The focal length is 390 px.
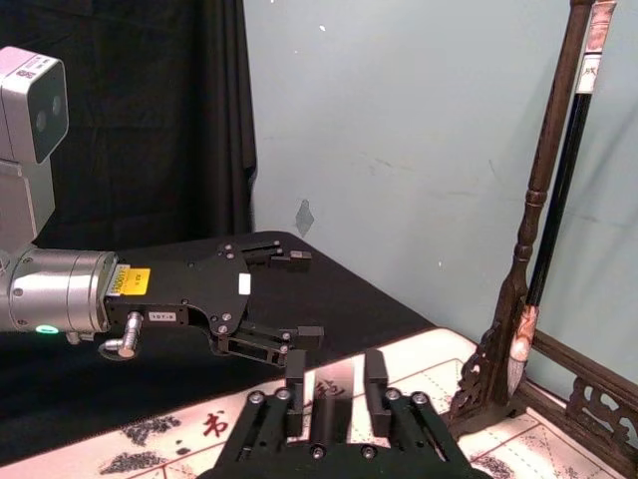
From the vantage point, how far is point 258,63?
0.841 meters

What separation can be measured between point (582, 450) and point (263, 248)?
30.8cm

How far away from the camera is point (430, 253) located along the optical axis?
20.00 inches

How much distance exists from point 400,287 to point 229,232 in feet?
1.679

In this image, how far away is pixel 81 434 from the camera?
314 millimetres

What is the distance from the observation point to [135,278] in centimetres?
27.5

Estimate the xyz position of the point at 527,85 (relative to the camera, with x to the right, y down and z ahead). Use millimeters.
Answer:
(203, -148, 373)

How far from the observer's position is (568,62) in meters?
0.233

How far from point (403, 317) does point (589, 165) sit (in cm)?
27.1

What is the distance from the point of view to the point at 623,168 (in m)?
0.310

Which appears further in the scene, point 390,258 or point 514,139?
point 390,258

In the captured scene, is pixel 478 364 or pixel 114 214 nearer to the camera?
pixel 478 364

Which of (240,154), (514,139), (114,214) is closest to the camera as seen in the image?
(514,139)

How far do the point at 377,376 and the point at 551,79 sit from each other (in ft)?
1.129

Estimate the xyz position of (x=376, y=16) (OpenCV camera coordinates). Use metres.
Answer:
(0.081, -0.301, 0.526)

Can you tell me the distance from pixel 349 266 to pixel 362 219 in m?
0.093

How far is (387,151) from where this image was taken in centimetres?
55.0

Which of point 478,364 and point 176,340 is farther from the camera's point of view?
point 176,340

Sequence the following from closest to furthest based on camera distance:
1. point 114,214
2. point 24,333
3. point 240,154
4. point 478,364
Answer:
point 478,364, point 24,333, point 114,214, point 240,154

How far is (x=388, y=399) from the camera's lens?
0.138 metres

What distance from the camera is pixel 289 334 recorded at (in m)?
0.265

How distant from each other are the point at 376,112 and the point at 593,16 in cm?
35.9

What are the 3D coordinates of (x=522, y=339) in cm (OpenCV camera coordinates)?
(14.5, 7.0, 27.3)
